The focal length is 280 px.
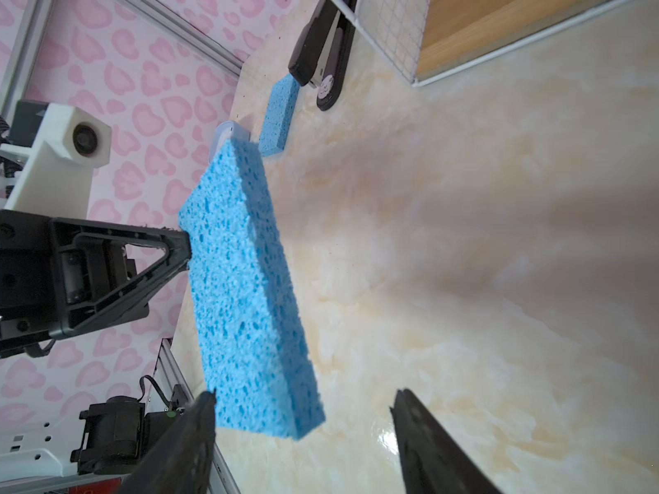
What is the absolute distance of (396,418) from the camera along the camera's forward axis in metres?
0.10

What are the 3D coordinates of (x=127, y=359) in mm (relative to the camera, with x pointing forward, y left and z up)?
(652, 514, -267)

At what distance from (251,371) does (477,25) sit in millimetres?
261

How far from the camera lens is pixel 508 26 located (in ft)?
0.64

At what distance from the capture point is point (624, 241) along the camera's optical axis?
14.4 centimetres

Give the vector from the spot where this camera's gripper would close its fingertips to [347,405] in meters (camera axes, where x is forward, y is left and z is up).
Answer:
(0.141, -0.024, -0.074)

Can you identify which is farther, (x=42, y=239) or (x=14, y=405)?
(x=14, y=405)

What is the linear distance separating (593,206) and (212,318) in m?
0.20

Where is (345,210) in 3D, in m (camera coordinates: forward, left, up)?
(0.289, -0.015, 0.035)

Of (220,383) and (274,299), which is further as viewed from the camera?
(220,383)

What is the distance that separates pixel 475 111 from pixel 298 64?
7.89 inches

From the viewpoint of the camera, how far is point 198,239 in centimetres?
15.2

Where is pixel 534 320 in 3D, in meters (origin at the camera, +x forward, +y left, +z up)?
(0.160, -0.109, -0.037)

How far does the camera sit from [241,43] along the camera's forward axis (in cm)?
68.7

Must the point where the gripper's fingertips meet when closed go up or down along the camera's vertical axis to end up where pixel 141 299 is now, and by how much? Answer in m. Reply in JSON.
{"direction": "up", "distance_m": 0.020}

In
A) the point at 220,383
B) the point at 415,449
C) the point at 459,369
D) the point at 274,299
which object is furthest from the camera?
the point at 459,369

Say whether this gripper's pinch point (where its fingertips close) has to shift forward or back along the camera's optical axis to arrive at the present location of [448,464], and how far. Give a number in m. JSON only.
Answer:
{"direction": "back", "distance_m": 0.028}

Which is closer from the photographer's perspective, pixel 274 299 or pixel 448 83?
pixel 274 299

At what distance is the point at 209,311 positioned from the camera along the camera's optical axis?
0.473ft

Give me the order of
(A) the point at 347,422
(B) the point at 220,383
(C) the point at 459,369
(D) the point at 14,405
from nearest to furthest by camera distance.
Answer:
(B) the point at 220,383 → (C) the point at 459,369 → (A) the point at 347,422 → (D) the point at 14,405

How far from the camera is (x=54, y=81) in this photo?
530 mm

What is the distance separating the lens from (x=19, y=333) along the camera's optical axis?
13.2cm

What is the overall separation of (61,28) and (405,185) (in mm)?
787

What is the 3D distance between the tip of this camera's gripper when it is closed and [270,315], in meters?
0.03

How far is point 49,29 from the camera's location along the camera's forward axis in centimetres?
51.9

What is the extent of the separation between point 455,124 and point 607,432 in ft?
0.61

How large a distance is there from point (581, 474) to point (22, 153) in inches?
13.40
